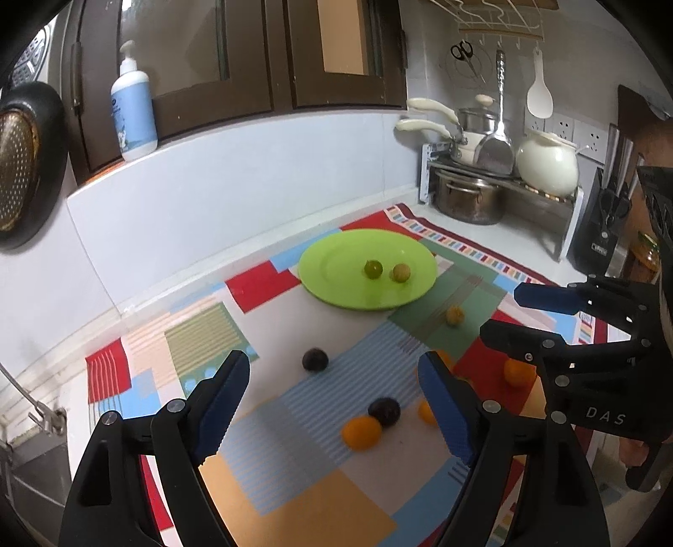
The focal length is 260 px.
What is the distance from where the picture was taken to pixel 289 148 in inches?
14.91

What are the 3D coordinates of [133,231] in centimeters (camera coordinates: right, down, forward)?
(-28.1, -7.6, 27.8)

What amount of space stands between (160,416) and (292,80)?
52.8 cm

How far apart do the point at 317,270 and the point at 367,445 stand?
27.4cm

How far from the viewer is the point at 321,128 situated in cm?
39.6

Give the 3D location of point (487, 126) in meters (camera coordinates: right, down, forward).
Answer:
(0.346, -0.356, 0.422)

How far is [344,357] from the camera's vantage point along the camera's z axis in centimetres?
28.9

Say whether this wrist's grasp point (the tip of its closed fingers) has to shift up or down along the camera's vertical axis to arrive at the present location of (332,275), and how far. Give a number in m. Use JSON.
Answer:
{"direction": "up", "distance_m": 0.051}

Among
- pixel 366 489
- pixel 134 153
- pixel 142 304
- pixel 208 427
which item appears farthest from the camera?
pixel 142 304

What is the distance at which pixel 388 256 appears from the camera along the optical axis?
1.436 feet

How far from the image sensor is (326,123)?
1.293ft

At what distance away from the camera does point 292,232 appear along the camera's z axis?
0.45 metres

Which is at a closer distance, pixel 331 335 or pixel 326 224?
pixel 331 335

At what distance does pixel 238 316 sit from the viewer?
13.93 inches

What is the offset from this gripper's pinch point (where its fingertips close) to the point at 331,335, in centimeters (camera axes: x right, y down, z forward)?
(-0.2, 2.7, 18.7)

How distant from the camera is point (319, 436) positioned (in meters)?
0.21

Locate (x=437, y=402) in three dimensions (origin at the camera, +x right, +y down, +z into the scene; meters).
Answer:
(0.039, 0.044, 0.085)

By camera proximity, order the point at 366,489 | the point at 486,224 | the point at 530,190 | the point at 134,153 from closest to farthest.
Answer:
the point at 366,489
the point at 134,153
the point at 530,190
the point at 486,224

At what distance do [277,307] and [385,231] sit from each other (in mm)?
254

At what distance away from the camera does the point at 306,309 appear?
35.8 cm

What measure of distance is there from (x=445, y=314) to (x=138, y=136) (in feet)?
1.59

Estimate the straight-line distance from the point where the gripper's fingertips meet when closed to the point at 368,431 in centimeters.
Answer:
11.4

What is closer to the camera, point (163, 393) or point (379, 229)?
point (163, 393)

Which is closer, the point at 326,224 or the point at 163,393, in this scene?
the point at 163,393

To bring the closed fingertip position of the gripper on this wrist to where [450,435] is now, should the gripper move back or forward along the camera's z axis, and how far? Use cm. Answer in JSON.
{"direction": "back", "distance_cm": 6.1}

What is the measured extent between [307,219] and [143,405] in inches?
16.02

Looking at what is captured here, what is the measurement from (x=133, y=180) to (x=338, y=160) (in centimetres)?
35.7
